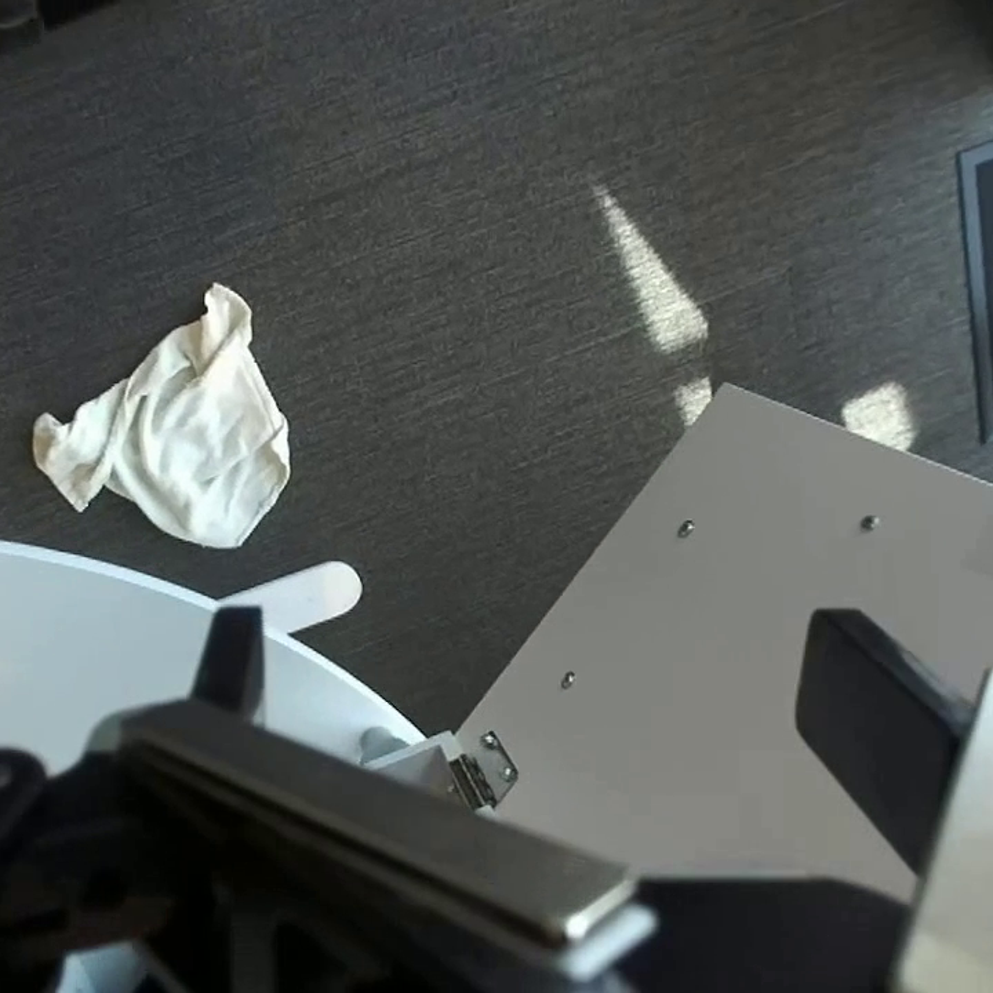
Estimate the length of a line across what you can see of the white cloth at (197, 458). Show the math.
True size ≈ 26.8 cm
Opposite edges: (133, 372), (252, 530)
Apparent size = √((252 - 133)² + (530 - 372)²) = 198 px
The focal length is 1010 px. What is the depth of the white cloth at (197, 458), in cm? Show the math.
Depth = focal length · true size / apparent size = 1010 · 26.8 / 198 = 136.7 cm
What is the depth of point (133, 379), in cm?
130.5
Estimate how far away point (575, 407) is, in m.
1.453
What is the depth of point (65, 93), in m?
1.193
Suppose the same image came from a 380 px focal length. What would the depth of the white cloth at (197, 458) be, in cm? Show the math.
Depth = focal length · true size / apparent size = 380 · 26.8 / 198 = 51.4 cm
